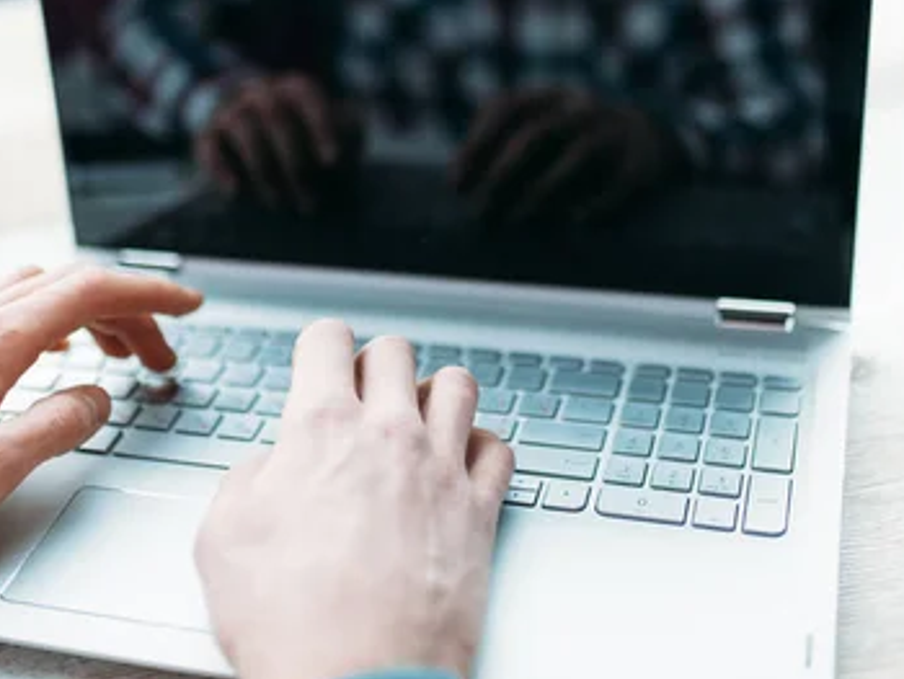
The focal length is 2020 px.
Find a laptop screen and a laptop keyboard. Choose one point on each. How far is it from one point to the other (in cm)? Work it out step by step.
Laptop screen: at (463, 3), depth ≈ 89.4 cm
Laptop keyboard: at (525, 401), depth ≈ 86.8 cm
Gap across the image ≈ 17.6 cm
Depth gap = 89.4 - 86.8 = 2.6 cm
Distance = √(gap across the image² + depth gap²) = √(17.6² + 2.6²) = 17.8 cm
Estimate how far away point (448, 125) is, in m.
0.913
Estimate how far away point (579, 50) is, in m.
0.883
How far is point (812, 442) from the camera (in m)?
0.835
